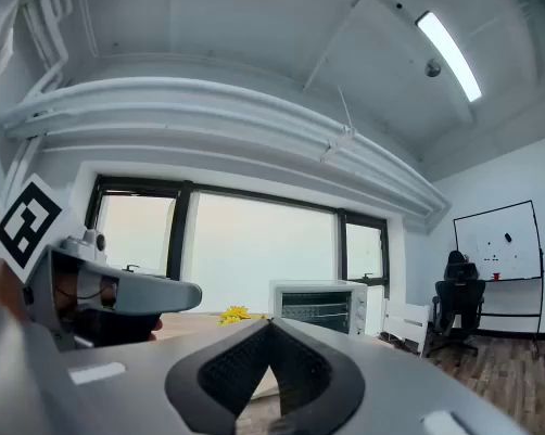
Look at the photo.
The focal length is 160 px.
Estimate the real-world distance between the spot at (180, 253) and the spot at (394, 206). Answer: 2.59 m.
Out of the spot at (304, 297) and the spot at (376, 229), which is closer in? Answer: The spot at (304, 297).
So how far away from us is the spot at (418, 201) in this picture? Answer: 1.97 m.
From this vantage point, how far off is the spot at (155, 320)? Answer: 0.12 m.
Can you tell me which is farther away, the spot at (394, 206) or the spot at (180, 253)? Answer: The spot at (394, 206).
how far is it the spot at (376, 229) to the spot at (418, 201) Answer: 0.80 m.
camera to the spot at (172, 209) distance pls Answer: 1.34 m.
